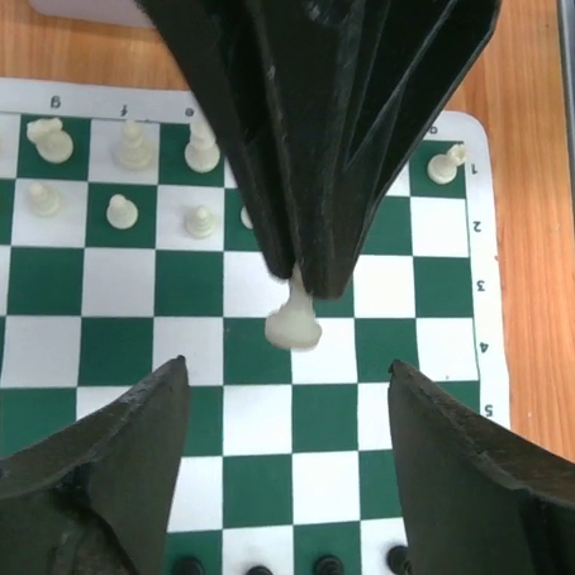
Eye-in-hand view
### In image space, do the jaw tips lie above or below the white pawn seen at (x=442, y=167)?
Below

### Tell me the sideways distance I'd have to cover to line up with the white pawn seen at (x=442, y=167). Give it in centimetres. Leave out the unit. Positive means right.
+9.2

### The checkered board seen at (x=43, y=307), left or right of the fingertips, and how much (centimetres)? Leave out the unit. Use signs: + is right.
-12.9

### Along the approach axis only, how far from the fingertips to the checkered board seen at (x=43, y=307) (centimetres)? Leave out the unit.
9.8

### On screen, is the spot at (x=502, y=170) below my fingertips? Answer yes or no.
No

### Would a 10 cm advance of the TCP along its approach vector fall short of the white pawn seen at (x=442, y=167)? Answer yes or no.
Yes

